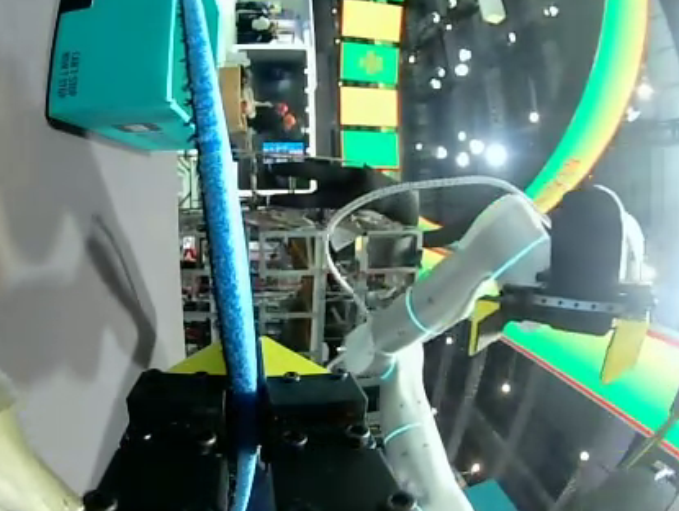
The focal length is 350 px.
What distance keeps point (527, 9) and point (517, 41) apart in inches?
22.47

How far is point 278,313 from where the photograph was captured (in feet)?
7.978

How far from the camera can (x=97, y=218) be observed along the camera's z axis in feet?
1.249

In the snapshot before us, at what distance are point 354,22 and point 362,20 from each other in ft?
0.603

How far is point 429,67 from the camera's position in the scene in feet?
19.638

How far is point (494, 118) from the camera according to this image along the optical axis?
490.9 centimetres

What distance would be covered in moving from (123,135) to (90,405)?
0.376 m

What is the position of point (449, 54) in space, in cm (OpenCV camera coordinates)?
(223.5, -355.8, 545.2)

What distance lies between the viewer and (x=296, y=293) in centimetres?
245.9

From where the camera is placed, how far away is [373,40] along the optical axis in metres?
6.073

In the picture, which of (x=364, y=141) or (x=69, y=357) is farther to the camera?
(x=364, y=141)

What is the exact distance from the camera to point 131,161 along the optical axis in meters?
0.497

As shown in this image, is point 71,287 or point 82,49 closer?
point 82,49

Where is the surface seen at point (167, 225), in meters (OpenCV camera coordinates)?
(-0.408, -0.067, 0.754)

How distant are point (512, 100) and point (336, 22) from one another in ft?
12.283

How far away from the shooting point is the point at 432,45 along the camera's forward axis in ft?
18.666

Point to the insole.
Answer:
(223, 297)

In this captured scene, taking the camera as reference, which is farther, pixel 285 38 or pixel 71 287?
pixel 285 38
